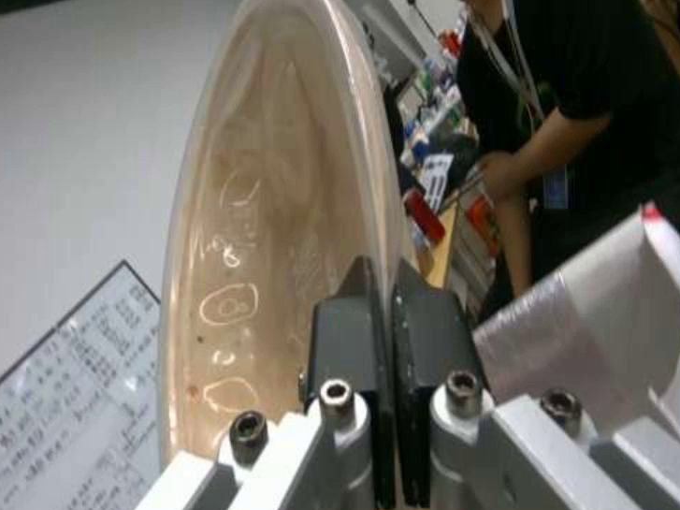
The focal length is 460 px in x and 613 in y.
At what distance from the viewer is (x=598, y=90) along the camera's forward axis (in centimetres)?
87.9

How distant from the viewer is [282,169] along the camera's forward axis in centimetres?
22.6

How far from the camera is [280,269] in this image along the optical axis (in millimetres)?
234

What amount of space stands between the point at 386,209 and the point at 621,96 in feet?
3.04

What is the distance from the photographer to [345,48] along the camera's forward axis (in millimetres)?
154

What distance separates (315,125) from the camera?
0.20 metres

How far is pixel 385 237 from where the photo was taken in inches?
5.33

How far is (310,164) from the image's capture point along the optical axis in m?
0.21

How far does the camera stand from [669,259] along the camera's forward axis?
0.621ft

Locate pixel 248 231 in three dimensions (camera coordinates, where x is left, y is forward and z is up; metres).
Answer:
(0.048, 0.239, 0.009)

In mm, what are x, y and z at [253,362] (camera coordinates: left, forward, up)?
(43, 228, -40)

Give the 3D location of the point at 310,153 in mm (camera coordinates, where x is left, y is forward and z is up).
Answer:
(14, 212, 35)

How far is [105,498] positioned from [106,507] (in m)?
0.03

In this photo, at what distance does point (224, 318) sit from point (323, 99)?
98mm

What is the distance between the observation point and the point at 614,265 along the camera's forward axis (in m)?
0.21
